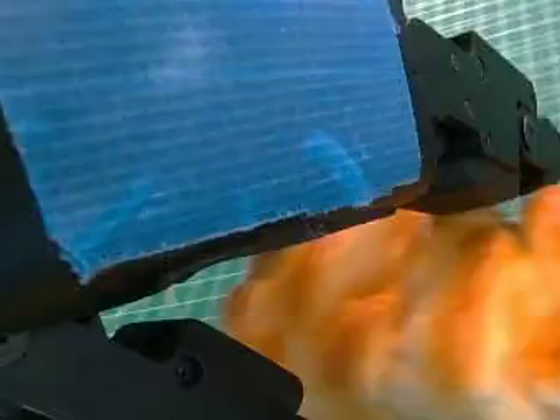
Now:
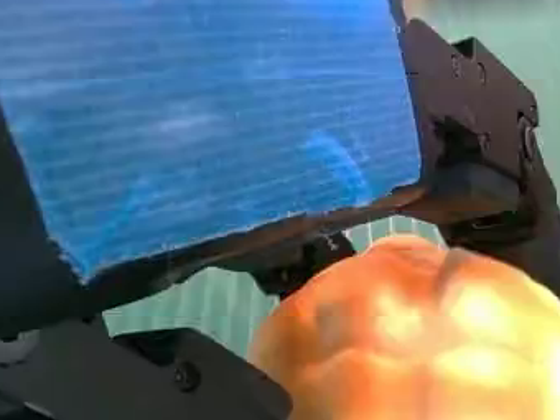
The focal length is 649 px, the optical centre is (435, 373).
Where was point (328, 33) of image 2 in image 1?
moved
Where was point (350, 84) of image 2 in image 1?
moved
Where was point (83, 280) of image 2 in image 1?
on the gripper
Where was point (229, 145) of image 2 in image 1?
on the gripper
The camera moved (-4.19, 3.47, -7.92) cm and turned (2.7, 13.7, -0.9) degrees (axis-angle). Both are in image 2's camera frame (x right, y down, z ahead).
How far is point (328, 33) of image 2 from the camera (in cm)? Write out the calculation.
In image 1: it moved, so can't triangulate
Depth ~ 6.9 cm
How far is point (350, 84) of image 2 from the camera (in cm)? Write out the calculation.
In image 1: it moved, so can't triangulate
Depth ~ 7.1 cm
